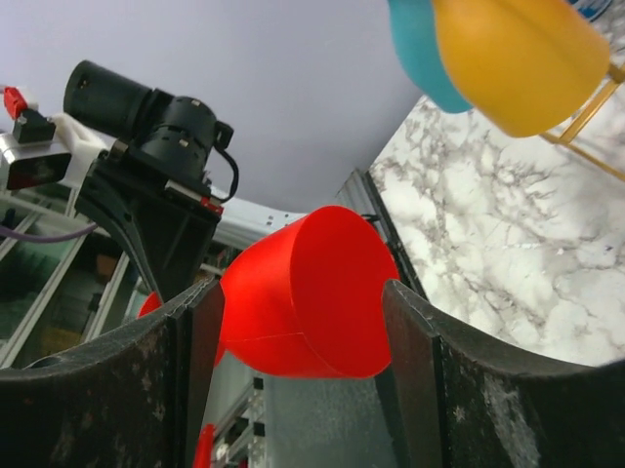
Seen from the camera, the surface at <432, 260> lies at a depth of 580 mm.
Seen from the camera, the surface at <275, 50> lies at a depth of 742 mm.
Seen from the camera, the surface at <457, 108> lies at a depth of 327 mm.
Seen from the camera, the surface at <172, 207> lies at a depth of 295 mm.
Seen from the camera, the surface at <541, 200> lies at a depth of 452 mm.
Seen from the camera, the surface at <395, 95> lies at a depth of 820 mm.
